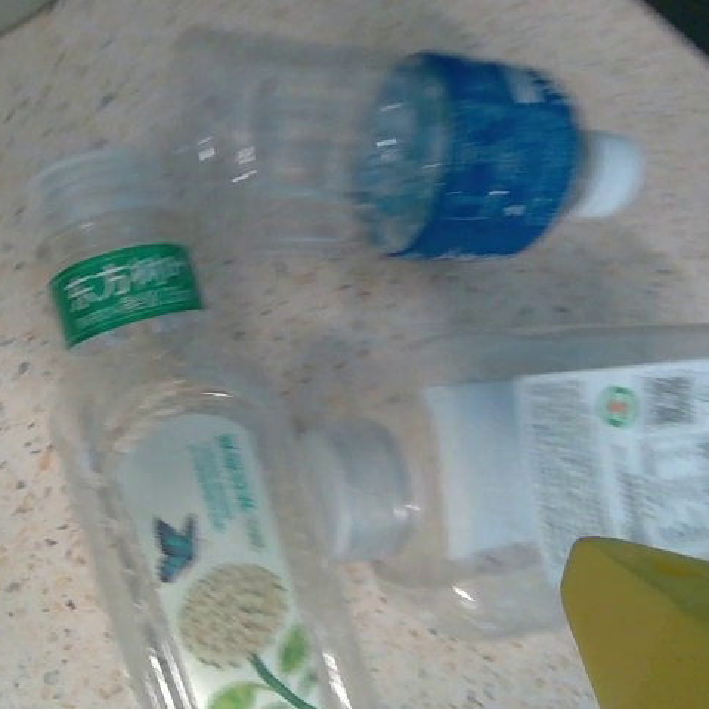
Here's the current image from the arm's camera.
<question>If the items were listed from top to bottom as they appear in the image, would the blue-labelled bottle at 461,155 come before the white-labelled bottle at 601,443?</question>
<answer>yes</answer>
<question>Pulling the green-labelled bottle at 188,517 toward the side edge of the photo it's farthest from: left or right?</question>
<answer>right</answer>
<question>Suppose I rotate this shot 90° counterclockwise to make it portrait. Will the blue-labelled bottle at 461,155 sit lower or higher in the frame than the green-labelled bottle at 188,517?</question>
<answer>higher</answer>
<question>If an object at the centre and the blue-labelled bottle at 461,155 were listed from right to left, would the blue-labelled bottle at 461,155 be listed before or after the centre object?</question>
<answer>before</answer>
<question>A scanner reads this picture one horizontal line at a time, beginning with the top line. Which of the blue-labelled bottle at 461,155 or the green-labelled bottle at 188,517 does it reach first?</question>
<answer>the blue-labelled bottle</answer>
